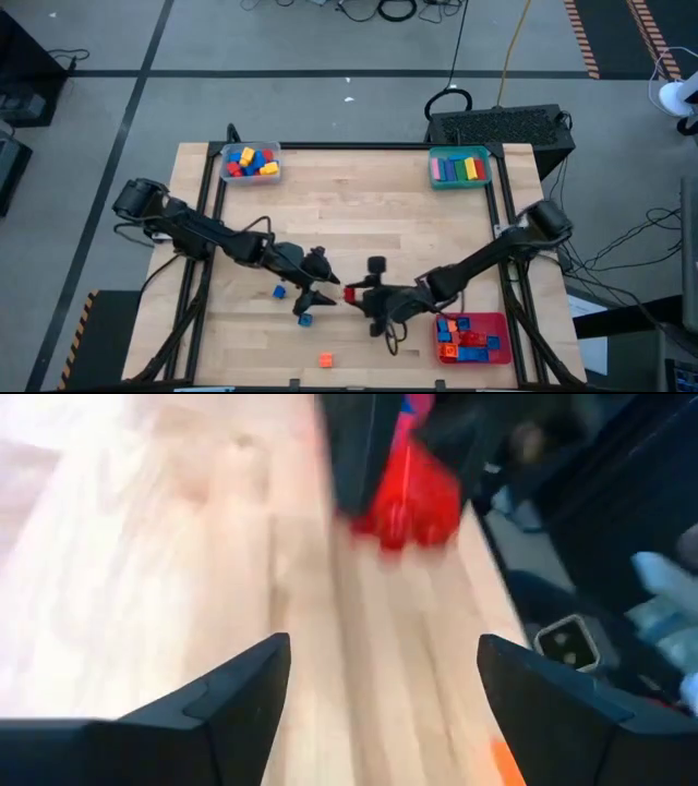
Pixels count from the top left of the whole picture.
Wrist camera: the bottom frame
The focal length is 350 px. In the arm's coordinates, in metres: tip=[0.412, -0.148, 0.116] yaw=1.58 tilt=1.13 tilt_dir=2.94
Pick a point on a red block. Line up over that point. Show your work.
Red block: at (409, 497)
Going straight down, the gripper lands at: (284, 760)
Gap right in the picture ≈ -0.009 m (as if seen from straight overhead; perspective puts the point's pixel right of the landing spot)
Gap up in the picture ≈ 0.030 m
Picture right, in the arm's axes = (cos(yaw), sin(yaw)) = (cos(1.58), sin(1.58)) = (-0.009, 1.000)
Picture up, in the arm's axes = (-sin(yaw), cos(yaw)) = (-1.000, -0.009)
Move = gap right × picture right + gap up × picture up = -0.009 × (-0.009, 1.000) + 0.030 × (-1.000, -0.009) = (-0.030, -0.009) m
Goal = tip + move = (0.412, -0.148) + (-0.030, -0.009) = (0.382, -0.157) m
Distance to move = √((-0.030)² + (-0.009)²) = 0.031 m
Lined up to begin with (within 0.02 m)? 0.031 ≥ 0.02, so no
